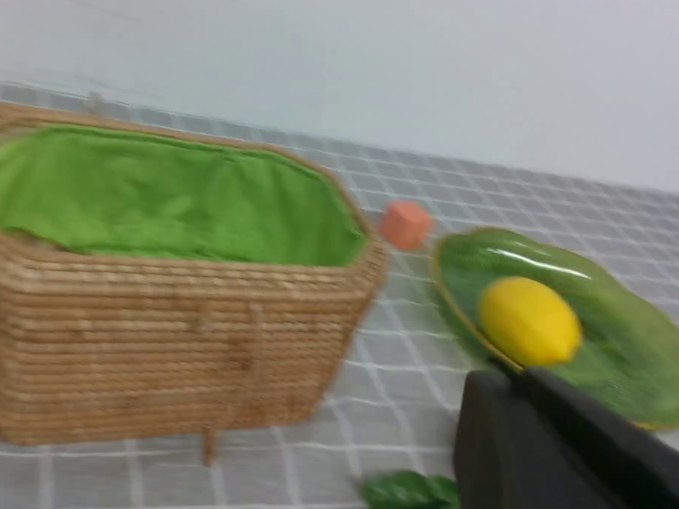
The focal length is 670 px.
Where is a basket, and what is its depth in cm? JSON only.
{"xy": [152, 330], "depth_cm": 36.9}
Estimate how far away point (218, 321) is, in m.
0.377
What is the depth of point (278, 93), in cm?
77.6
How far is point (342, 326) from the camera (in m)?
0.412
